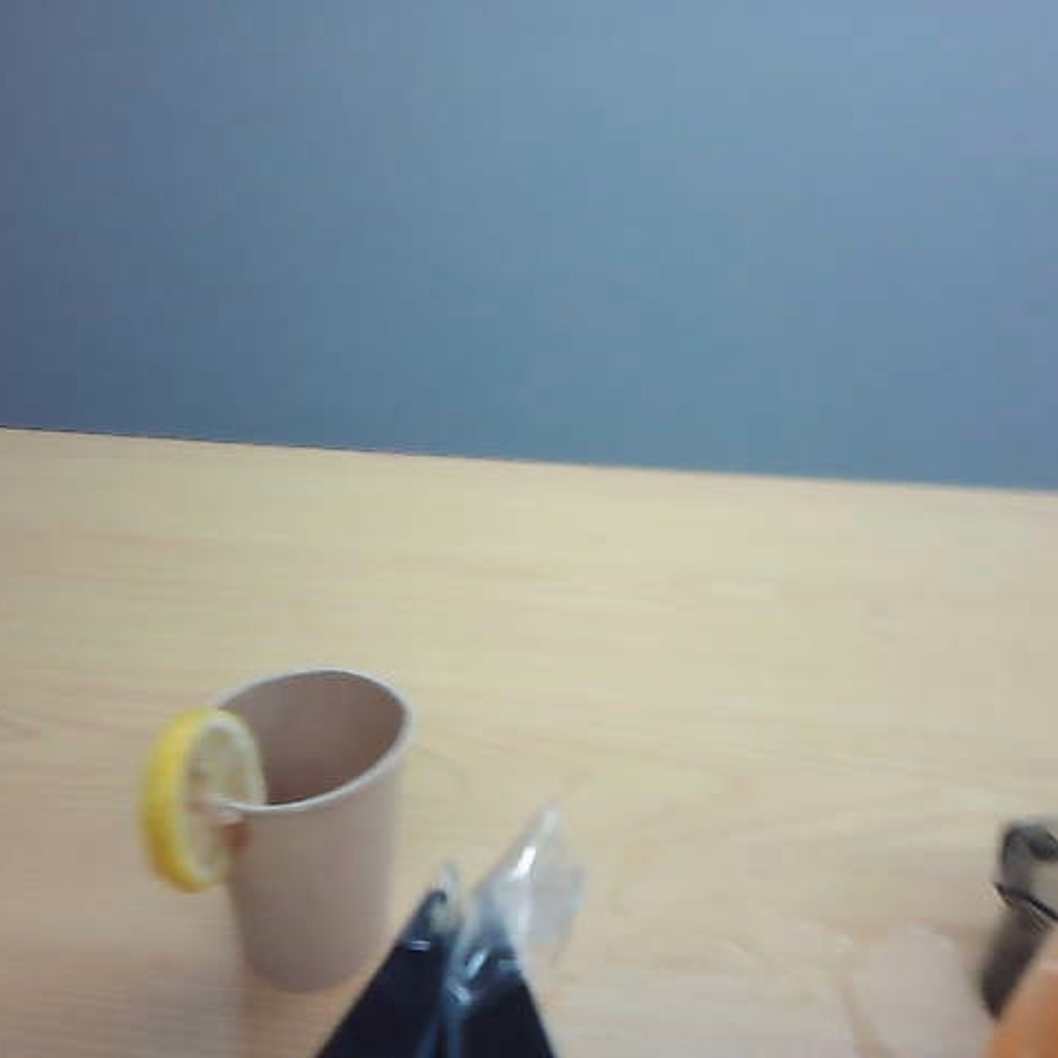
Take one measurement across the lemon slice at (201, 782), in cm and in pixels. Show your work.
Actual size: about 5.4 cm
Edge pixels: (154, 873), (237, 715)
Size in pixels = sqrt((237 - 154)^2 + (873 - 715)^2) = 178 px
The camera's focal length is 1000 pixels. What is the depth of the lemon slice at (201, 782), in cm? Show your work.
Depth = focal length * actual size / size in pixels = 1000 * 5.4 / 178 = 30.3 cm
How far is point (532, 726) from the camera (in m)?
0.494
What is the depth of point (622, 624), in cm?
58.1
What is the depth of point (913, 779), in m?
0.465
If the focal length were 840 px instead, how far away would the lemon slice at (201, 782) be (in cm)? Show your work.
Depth = focal length * actual size / size in pixels = 840 * 5.4 / 178 = 25.5 cm
